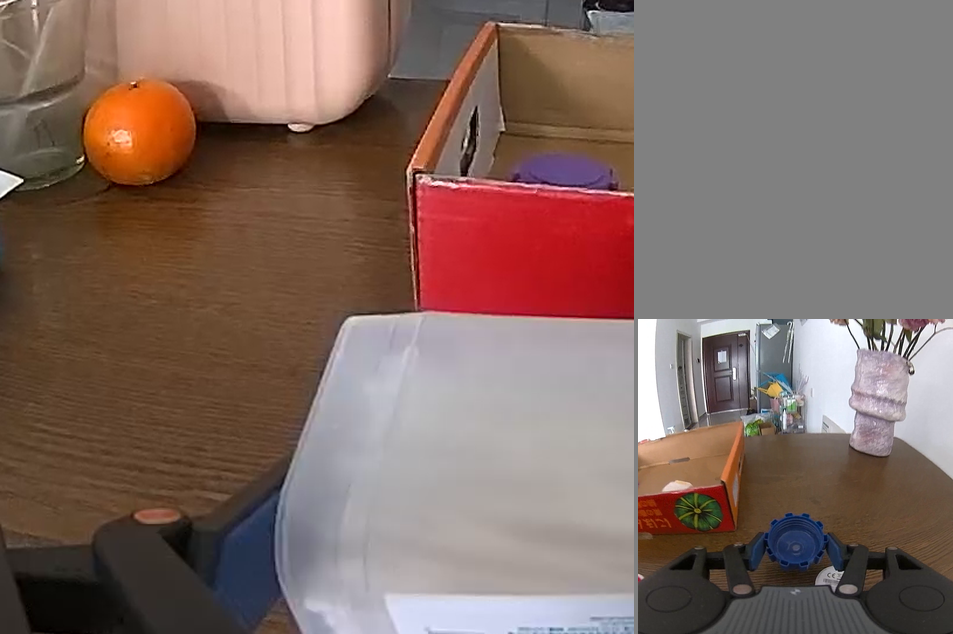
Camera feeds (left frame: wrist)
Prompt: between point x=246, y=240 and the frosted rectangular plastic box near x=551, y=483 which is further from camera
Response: Point x=246, y=240 is the more distant one.

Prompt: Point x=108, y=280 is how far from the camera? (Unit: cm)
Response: The depth is 39.8 cm.

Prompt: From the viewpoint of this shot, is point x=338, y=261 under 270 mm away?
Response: no

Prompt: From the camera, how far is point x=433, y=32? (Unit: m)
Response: Approximately 3.521 m.

